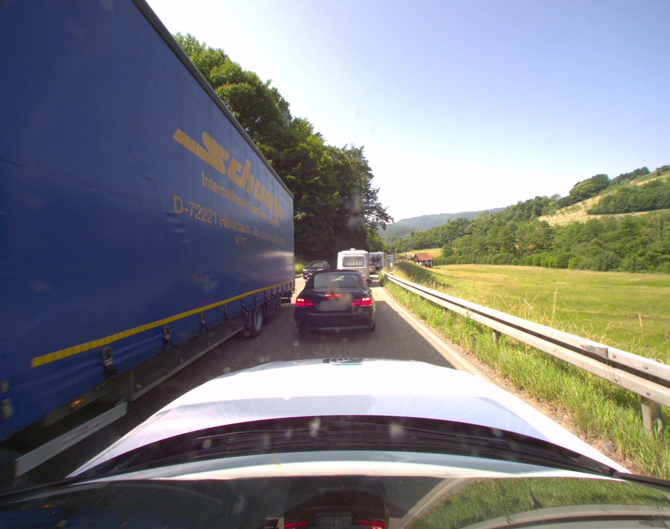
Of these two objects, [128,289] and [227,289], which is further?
[227,289]

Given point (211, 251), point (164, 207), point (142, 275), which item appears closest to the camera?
point (142, 275)

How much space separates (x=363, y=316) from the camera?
478cm

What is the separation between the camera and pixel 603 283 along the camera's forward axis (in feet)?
173

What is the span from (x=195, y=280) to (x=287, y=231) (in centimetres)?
519

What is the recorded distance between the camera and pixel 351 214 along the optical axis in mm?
47662

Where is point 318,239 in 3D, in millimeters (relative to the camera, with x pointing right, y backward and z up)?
(-3029, -34943, 3219)

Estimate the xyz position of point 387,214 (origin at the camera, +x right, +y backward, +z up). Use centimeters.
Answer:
(1287, -6792, 1309)

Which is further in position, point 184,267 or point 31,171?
point 184,267

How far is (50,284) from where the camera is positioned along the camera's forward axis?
183cm

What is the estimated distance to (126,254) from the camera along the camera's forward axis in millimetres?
2086

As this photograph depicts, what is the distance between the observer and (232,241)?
4097mm

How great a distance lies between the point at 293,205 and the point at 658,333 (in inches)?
1172

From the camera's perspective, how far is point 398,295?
948 centimetres

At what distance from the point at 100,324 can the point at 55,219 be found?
0.82 metres

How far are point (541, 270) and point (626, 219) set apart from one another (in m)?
27.2

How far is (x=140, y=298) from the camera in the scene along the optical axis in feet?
7.33

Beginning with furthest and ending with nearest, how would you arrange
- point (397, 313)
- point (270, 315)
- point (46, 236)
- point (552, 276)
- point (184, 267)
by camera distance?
point (552, 276), point (397, 313), point (270, 315), point (184, 267), point (46, 236)

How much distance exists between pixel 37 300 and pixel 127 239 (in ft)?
2.26

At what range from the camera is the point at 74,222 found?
5.72 ft

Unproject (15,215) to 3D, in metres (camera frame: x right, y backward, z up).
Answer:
(-2.35, -1.82, 0.34)

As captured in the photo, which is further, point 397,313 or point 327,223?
point 327,223

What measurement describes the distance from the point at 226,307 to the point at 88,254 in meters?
2.14
